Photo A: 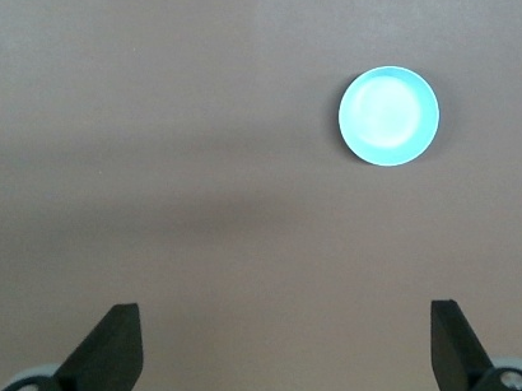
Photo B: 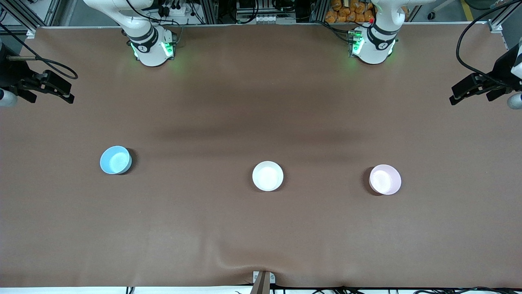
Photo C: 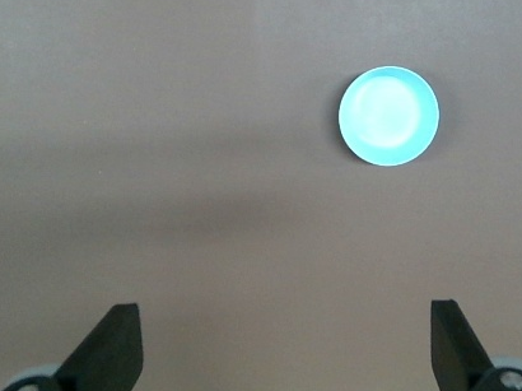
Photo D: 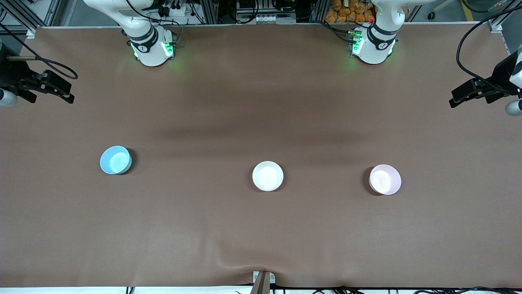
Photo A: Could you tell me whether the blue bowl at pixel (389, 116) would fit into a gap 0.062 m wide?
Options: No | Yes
No
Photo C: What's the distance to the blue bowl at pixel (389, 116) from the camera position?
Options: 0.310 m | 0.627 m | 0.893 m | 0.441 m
0.627 m
